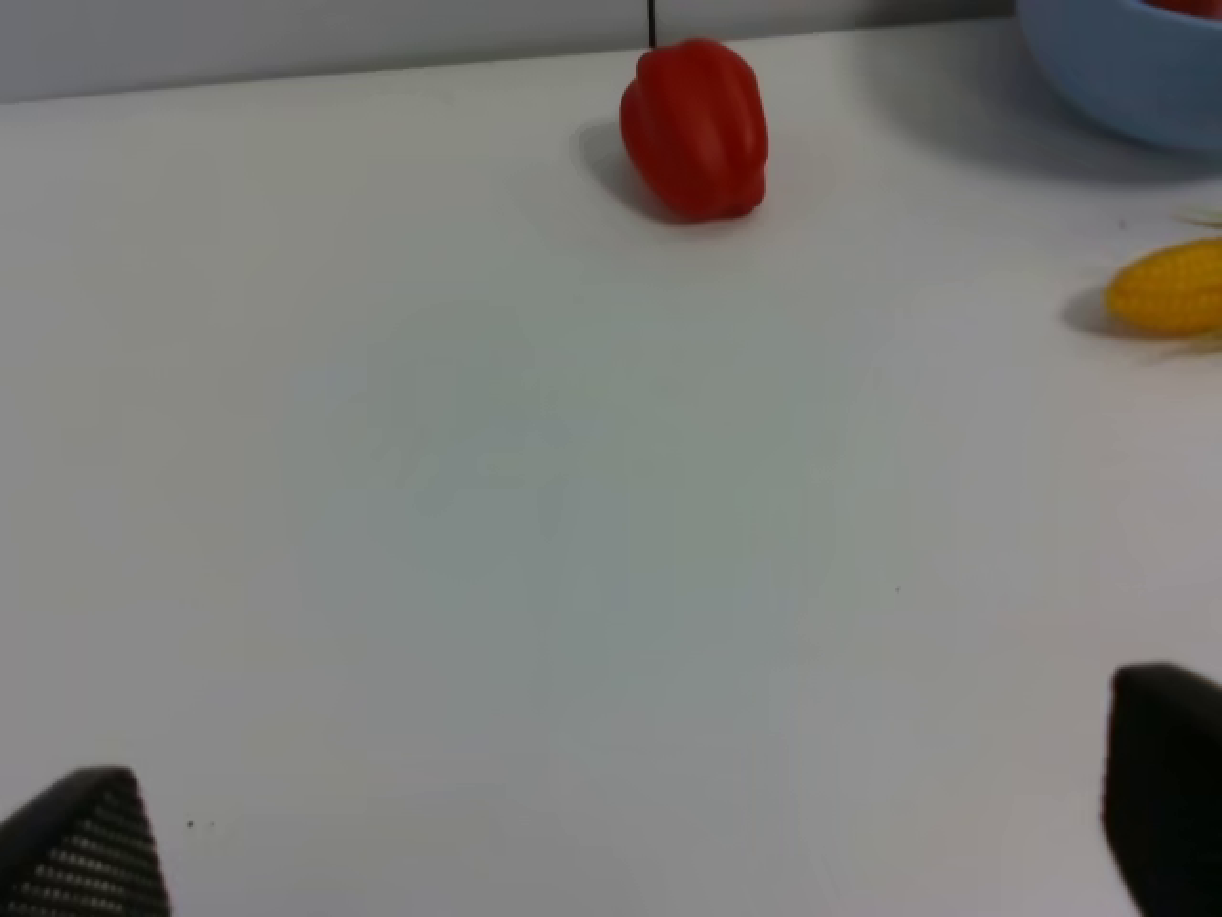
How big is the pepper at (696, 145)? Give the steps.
Physical size ≈ 8.3 cm
Opposite edges: (678, 44), (710, 219)
Size in pixels = √((710 - 678)² + (219 - 44)²) = 178 px
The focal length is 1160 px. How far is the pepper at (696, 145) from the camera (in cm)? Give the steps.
Distance = focal length × physical size / size in pixels = 1160 × 8.3 / 178 = 54.1 cm
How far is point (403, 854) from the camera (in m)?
0.36
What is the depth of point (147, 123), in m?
0.65
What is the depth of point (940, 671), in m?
0.39
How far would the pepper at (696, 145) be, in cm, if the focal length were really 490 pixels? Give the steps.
Distance = focal length × physical size / size in pixels = 490 × 8.3 / 178 = 22.8 cm
